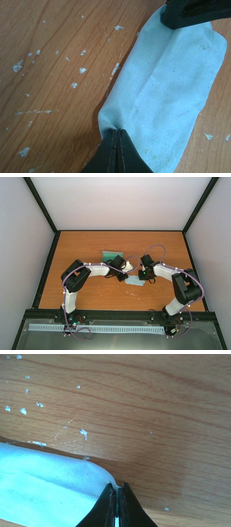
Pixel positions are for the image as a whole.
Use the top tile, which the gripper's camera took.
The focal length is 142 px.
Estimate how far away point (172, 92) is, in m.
0.110
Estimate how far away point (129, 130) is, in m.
0.099
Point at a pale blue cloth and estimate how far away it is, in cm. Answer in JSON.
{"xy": [169, 90], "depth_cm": 11.0}
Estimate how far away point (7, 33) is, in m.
0.098
